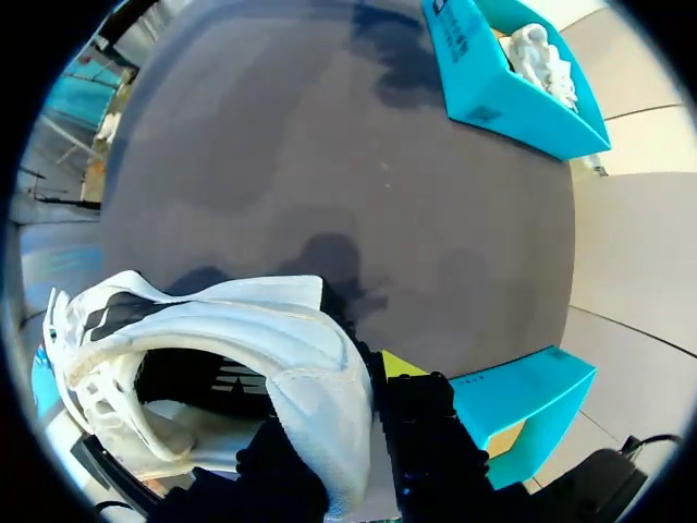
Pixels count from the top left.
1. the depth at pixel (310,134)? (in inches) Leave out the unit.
9.9
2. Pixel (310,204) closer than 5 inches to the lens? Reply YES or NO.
NO
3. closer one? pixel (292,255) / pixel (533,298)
pixel (292,255)
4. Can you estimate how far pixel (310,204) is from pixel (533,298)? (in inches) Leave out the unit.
15.8
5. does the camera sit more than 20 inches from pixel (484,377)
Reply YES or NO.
NO
